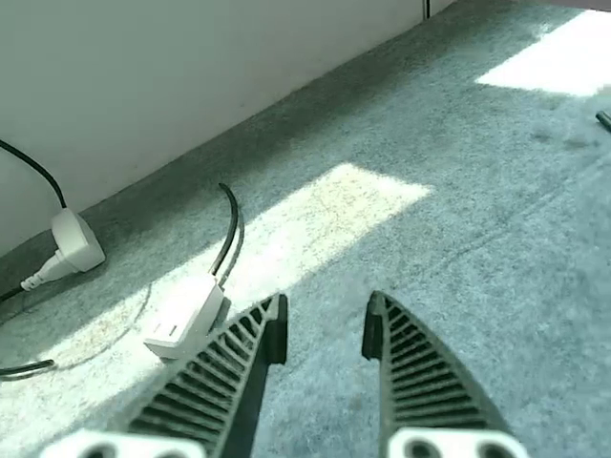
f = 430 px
| the spot at pixel (157, 43) camera range (centimetres) | 38.9 |
| the spot at pixel (511, 123) depth from viewpoint (centimetres) | 31.6 |
| depth separation the spot at pixel (431, 311) to the spot at pixel (437, 176) (centimetres) | 7.4 |
| Euclidean the spot at pixel (437, 176)–the spot at pixel (89, 296) (centimetres) | 27.1 |
